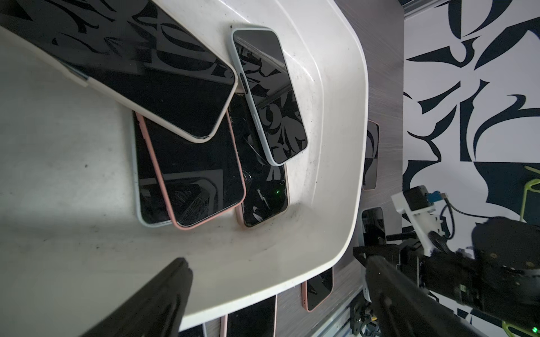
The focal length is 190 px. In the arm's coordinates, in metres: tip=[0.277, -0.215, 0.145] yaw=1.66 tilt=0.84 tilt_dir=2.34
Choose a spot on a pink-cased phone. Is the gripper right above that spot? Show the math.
Pink-cased phone: pixel (179, 226)
Going straight down, the gripper lands at: (199, 224)
Error right in the picture: about -0.017 m
Error up in the picture: about 0.001 m
Picture right, in the arm's axes = (cos(yaw), sin(yaw)) = (cos(1.66), sin(1.66)) = (-0.089, 0.996)
Picture up, in the arm's axes = (-sin(yaw), cos(yaw)) = (-0.996, -0.089)
Move = error right * picture right + error up * picture up = -0.017 * (-0.089, 0.996) + 0.001 * (-0.996, -0.089) = (0.001, -0.017) m
Goal = tip + move = (0.277, -0.215) + (0.001, -0.017) = (0.278, -0.232) m
Length of the move = sqrt(0.001^2 + (-0.017)^2) = 0.017 m
Lined up (within 0.02 m)? 0.017 < 0.02, so yes
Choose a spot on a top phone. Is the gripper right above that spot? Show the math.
Top phone: pixel (256, 47)
Going straight down, the gripper lands at: (199, 224)
Error right in the picture: about 0.065 m
Error up in the picture: about 0.179 m
Picture right, in the arm's axes = (cos(yaw), sin(yaw)) = (cos(1.66), sin(1.66)) = (-0.089, 0.996)
Picture up, in the arm's axes = (-sin(yaw), cos(yaw)) = (-0.996, -0.089)
Move = error right * picture right + error up * picture up = 0.065 * (-0.089, 0.996) + 0.179 * (-0.996, -0.089) = (-0.184, 0.049) m
Goal = tip + move = (0.277, -0.215) + (-0.184, 0.049) = (0.093, -0.166) m
Length of the move = sqrt((-0.184)^2 + 0.049^2) = 0.190 m
Lined up (within 0.02 m)? 0.190 >= 0.02, so no
